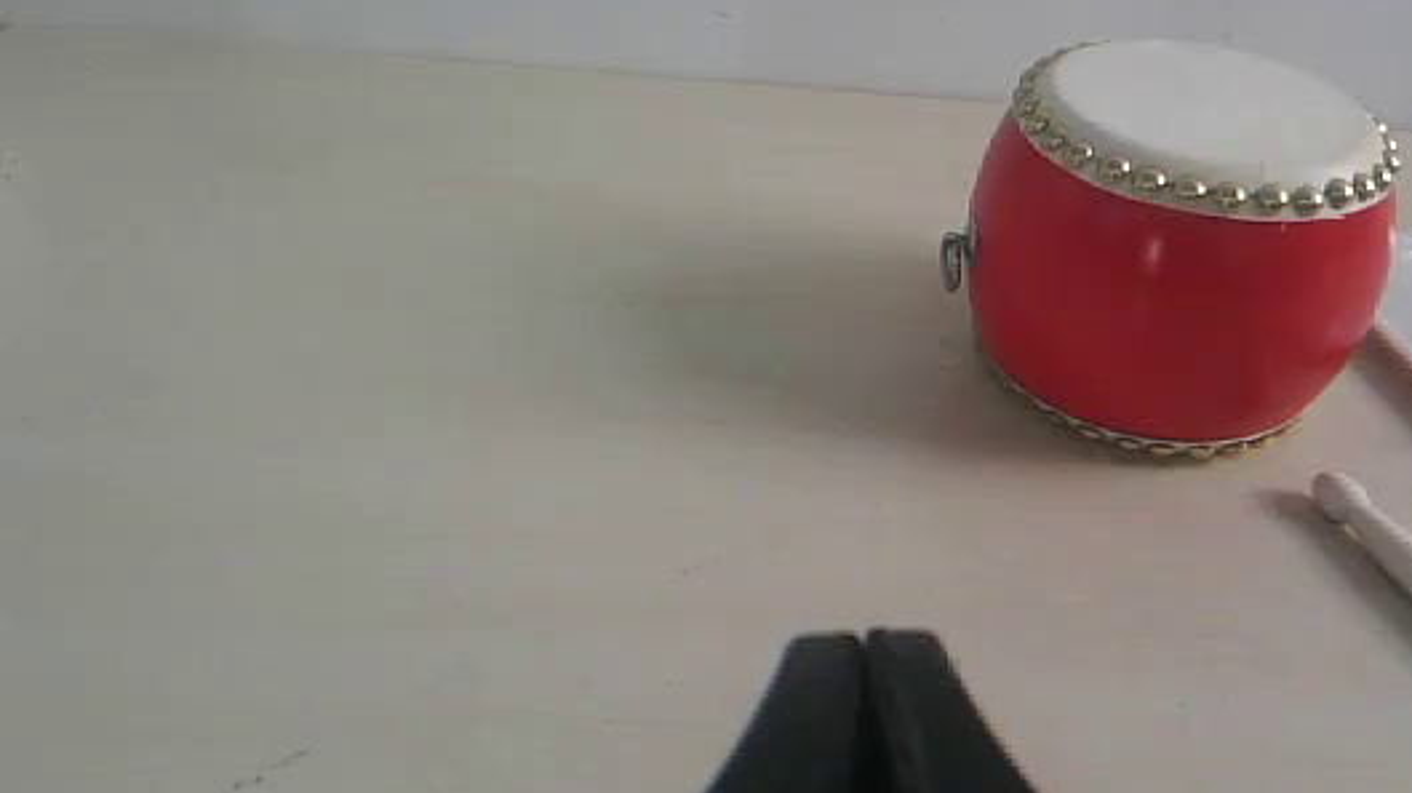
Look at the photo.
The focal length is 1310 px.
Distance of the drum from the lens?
38.6 centimeters.
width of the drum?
13.4 centimeters.
